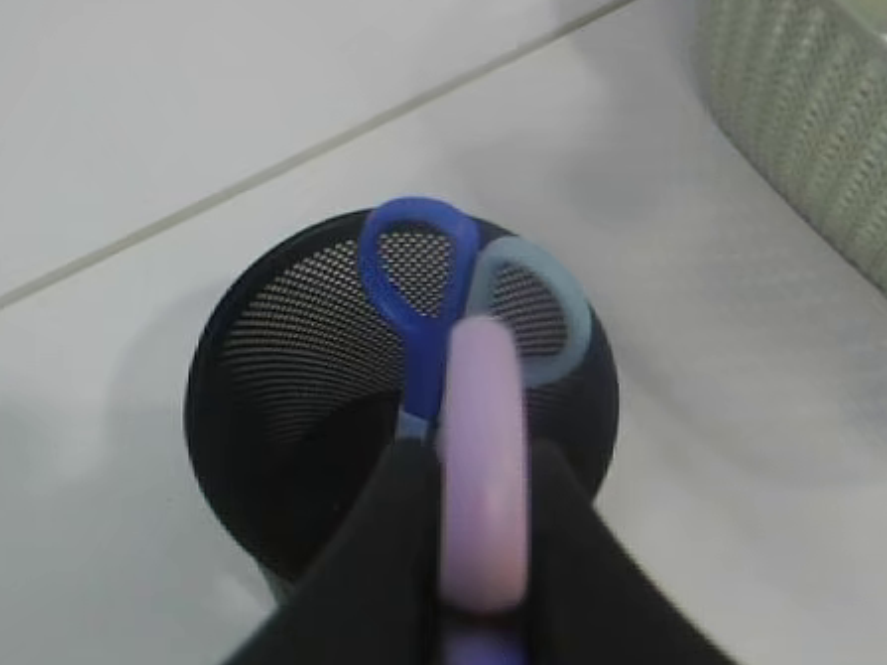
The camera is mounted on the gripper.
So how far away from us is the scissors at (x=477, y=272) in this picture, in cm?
About 19.6 cm from the camera.
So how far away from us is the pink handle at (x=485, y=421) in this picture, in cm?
About 9.5 cm from the camera.
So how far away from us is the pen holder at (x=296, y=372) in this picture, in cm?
About 23.8 cm from the camera.
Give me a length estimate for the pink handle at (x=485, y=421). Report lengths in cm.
Probably 2.9 cm.
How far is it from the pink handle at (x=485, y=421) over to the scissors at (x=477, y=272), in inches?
They're about 4.0 in apart.
